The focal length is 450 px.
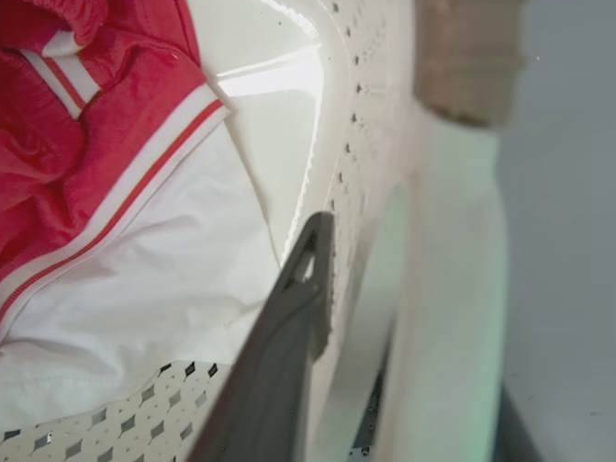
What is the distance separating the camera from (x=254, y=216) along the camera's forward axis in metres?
0.217

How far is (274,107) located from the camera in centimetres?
21.4

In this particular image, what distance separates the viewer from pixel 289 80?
211mm

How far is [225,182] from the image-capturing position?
0.211 m
